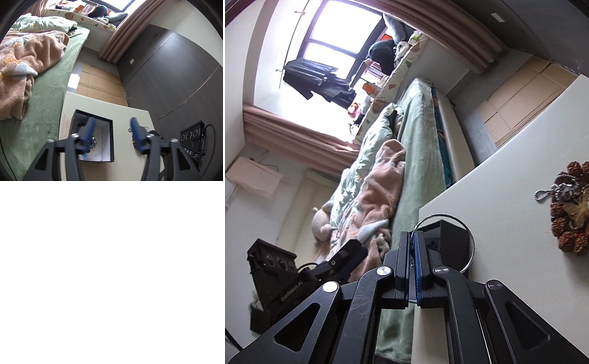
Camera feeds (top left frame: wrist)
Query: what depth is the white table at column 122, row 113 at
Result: ~36 cm
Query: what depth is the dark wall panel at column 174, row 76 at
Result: ~66 cm
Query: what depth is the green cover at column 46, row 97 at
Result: ~20 cm
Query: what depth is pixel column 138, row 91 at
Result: ~106 cm
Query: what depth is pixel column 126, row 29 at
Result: ~108 cm
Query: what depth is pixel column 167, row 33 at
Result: ~74 cm
